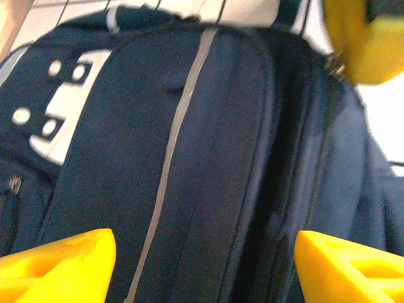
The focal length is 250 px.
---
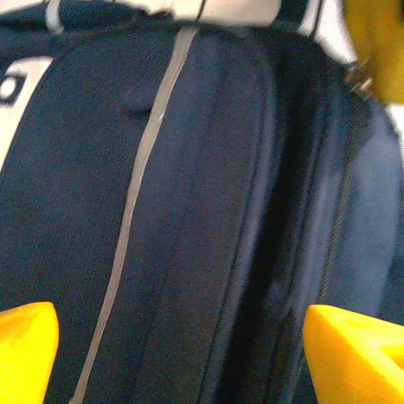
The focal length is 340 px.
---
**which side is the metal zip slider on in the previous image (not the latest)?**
Right.

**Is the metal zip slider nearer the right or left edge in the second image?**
Right.

